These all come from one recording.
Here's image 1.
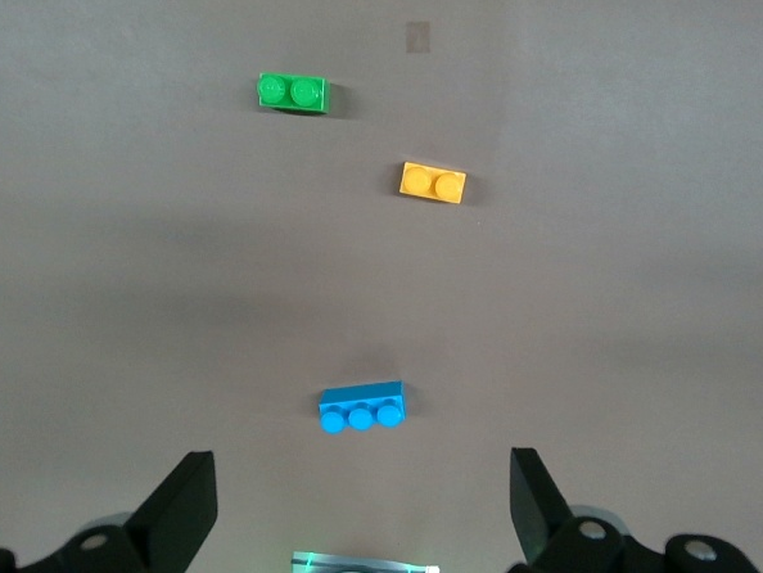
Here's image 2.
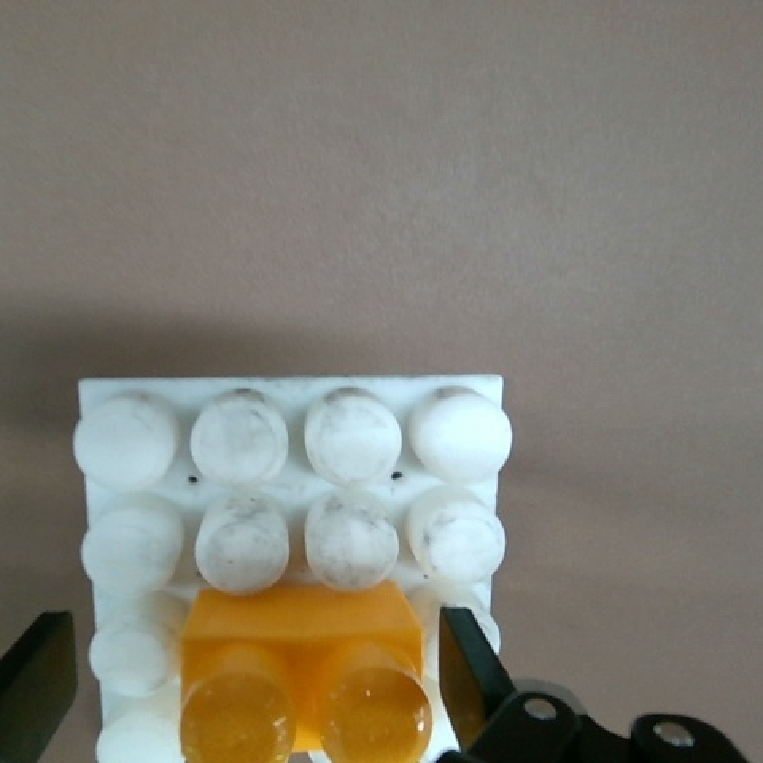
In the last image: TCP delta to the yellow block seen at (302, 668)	Right 0.4 in; down 0.2 in; back 0.5 in.
